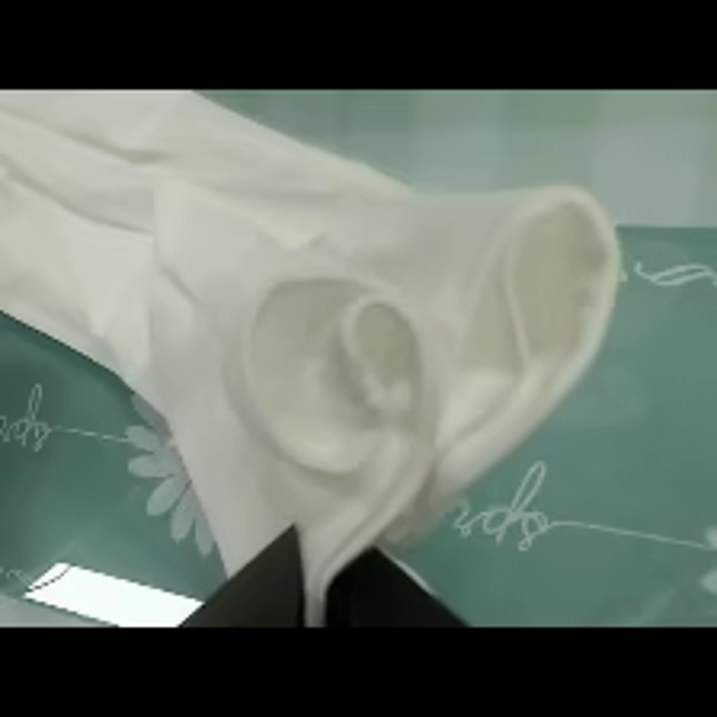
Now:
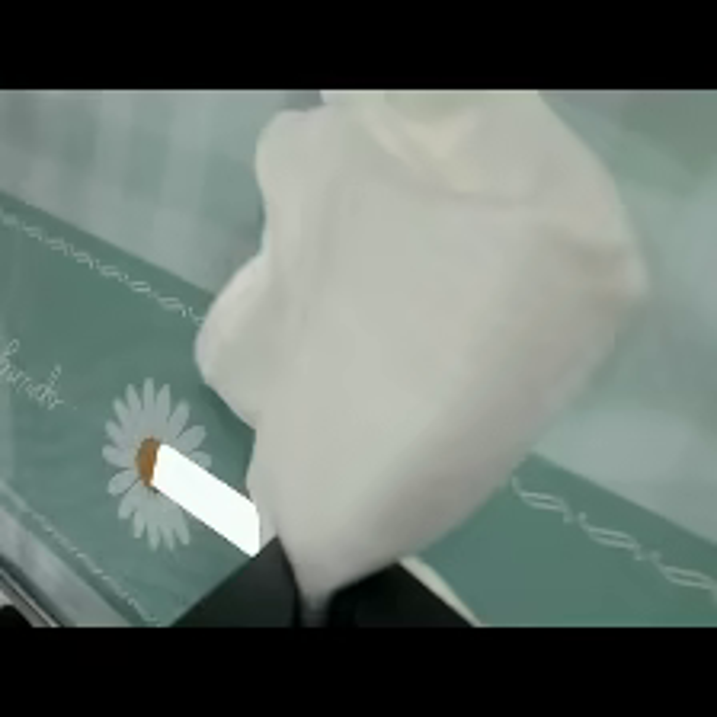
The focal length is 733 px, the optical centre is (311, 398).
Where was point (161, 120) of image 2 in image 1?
out of view
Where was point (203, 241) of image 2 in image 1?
out of view
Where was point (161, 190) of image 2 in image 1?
out of view
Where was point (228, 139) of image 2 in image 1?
out of view
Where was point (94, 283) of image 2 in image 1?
out of view
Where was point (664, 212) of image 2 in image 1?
out of view
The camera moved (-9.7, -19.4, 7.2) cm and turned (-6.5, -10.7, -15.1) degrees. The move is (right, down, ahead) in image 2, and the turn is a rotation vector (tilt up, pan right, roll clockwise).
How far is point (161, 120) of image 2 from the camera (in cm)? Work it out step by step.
Same point in image 1: out of view, so can't triangulate
Estimated depth ≈ 47.5 cm
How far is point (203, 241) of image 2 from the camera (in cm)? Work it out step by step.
Same point in image 1: out of view, so can't triangulate
Estimated depth ≈ 46.7 cm
